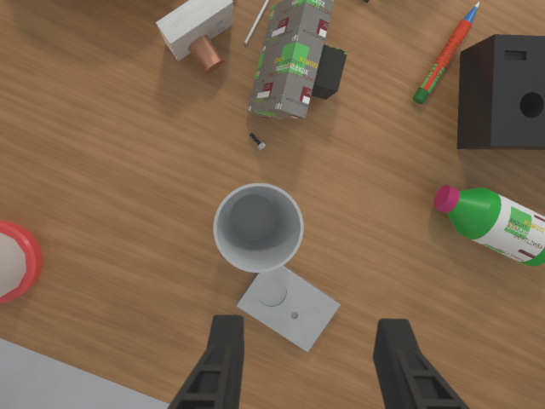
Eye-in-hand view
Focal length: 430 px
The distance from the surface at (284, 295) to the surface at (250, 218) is 3.9 inches.
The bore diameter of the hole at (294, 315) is 0.3 inches.
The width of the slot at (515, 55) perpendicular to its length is 0.4 inches.
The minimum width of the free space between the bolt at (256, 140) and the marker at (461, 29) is 7.2 inches.
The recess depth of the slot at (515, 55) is 0.2 inches.
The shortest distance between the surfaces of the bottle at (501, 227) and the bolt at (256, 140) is 8.2 inches.
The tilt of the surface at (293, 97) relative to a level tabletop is 22 deg.
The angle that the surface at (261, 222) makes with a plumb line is 90 deg.
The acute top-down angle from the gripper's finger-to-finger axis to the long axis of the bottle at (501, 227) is 23 deg.
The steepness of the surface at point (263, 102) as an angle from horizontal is 68 deg.
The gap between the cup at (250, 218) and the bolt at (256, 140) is 1.8 inches.
